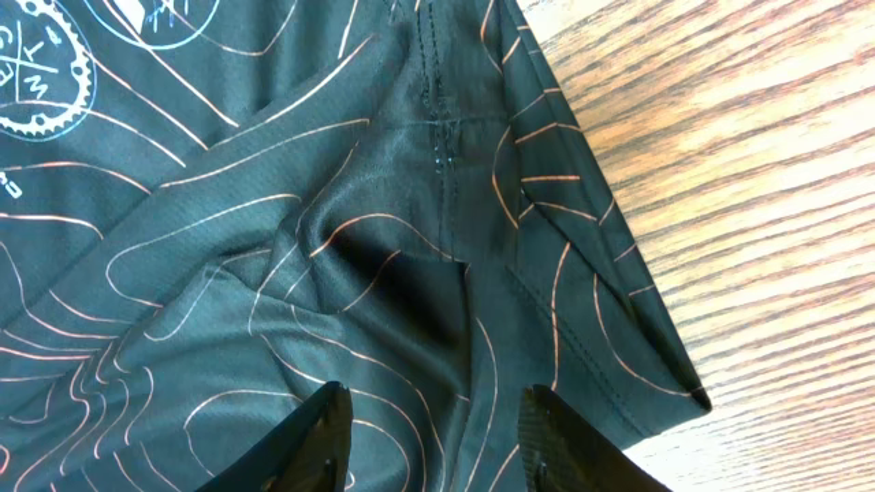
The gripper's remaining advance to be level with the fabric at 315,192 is 55 millimetres.
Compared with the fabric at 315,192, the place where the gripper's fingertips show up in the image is lower.
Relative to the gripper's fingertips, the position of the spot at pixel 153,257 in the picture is higher.
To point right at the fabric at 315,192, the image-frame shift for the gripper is up.
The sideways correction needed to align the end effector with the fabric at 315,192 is 36 millimetres to the left.
